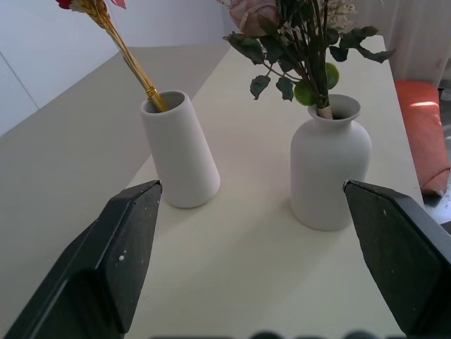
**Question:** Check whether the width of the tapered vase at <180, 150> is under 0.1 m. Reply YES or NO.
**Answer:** YES

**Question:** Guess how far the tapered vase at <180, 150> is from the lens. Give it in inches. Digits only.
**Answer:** 12.6

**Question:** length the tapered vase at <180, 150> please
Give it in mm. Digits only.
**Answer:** 152

